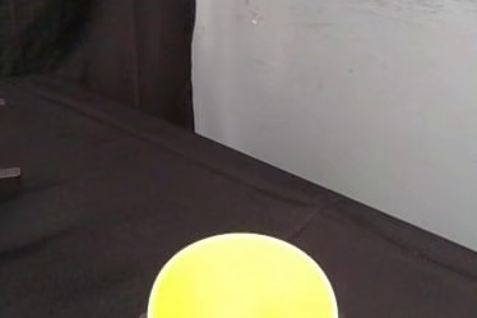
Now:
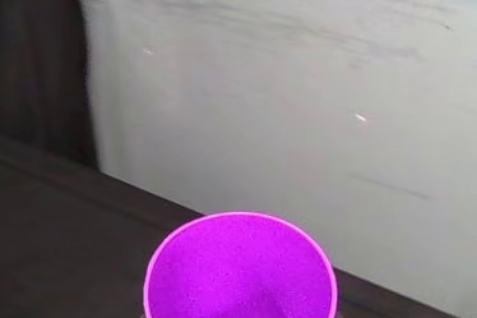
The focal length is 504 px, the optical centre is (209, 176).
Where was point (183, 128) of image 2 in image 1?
[286, 105]
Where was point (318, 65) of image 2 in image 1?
[457, 34]
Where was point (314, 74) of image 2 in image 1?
[450, 45]
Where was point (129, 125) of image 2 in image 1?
[227, 101]
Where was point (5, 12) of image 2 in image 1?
out of view
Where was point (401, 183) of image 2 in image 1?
out of view
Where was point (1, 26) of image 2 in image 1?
out of view
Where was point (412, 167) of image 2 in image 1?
out of view
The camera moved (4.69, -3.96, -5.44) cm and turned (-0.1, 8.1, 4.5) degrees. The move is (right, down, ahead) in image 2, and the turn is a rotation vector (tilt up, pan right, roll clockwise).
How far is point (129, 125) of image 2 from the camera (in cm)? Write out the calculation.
Same point in image 1: (227, 101)
Lens distortion: small
With the camera's turn undone = (227, 101) rotated by (0.1, -8.1, -4.5) degrees = (150, 101)
Shift in y = 101 - 125 = -24 px
Pixels from centre = 101 - 176 = -75 px
Depth = (focal length · move down - pixels from centre · move ahead) / shift = (504 · (-3.96) - (-75) · (-5.44)) / (-24) = (-1995.84 - 408) / (-24) = -2403.84 / (-24) = 100.2 cm
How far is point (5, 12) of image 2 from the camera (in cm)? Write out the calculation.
Same point in image 1: out of view, so can't triangulate
Estimated depth ≈ 82.9 cm
